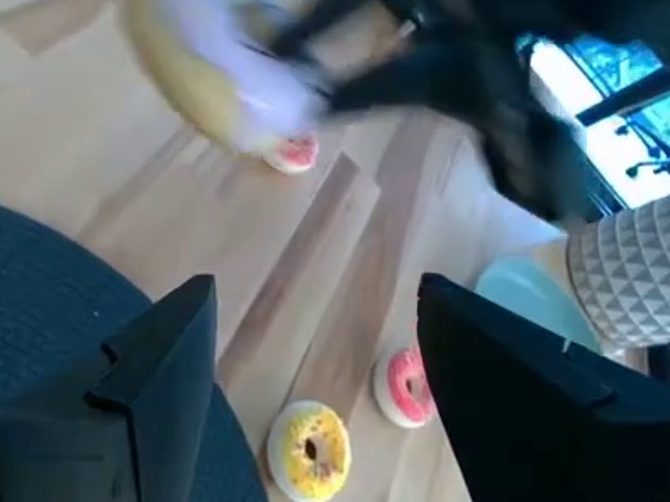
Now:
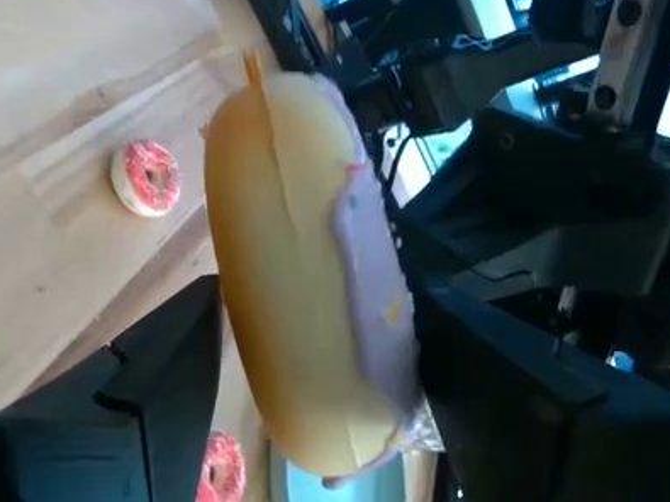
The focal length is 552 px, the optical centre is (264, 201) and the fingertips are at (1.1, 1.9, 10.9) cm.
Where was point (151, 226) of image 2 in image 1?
[301, 182]
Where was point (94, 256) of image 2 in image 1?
[259, 214]
